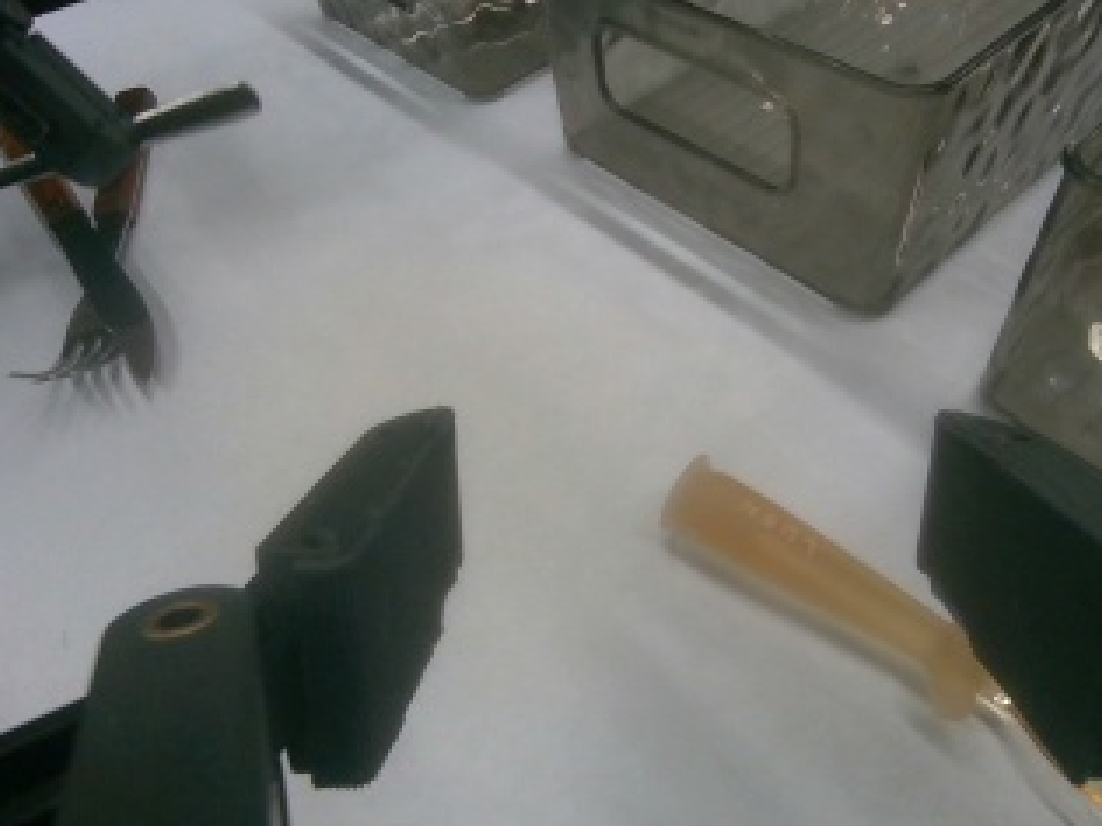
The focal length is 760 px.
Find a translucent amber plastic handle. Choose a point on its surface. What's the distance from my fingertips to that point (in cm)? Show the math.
Where the fingertips would meet: at (682, 451), depth ≈ 11.2 cm
Translucent amber plastic handle: at (722, 519), depth ≈ 18.2 cm
Ahead = object depth − fingertip depth = 18.2 − 11.2 = 7.0 cm
Right of the fingertips ≈ 1.5 cm
Down from the fingertips ≈ 2.1 cm
Straight-line distance = √(ahead² + right² + down²) = √(7.0² + 1.5² + 2.1²) = 7.5 cm
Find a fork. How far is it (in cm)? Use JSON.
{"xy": [96, 344], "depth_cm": 25.5}
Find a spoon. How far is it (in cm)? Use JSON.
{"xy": [197, 113], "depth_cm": 27.0}
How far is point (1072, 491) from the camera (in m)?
0.078
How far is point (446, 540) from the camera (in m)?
0.089
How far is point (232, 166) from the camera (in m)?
0.319
